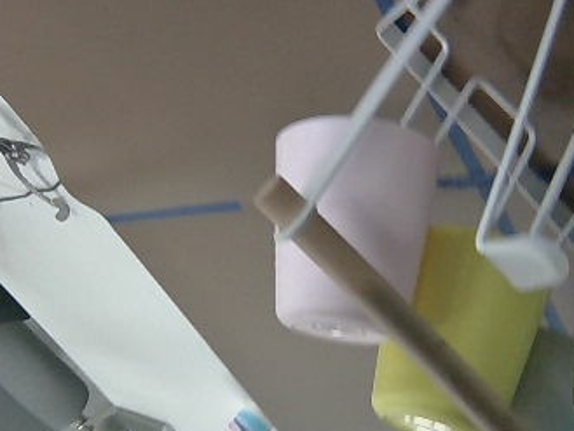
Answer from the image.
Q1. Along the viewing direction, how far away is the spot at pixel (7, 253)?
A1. ~50.3 inches

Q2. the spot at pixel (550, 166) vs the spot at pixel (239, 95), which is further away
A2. the spot at pixel (239, 95)

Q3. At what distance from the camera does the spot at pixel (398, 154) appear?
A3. ~13.8 inches

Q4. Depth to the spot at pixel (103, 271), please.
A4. ~44.1 inches

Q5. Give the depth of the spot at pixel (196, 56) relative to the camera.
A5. ~20.8 inches

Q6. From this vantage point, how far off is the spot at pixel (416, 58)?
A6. ~16.7 inches

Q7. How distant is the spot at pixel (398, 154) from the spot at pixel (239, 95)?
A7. ~8.1 inches

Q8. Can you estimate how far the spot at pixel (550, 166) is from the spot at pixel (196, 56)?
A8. ~9.0 inches

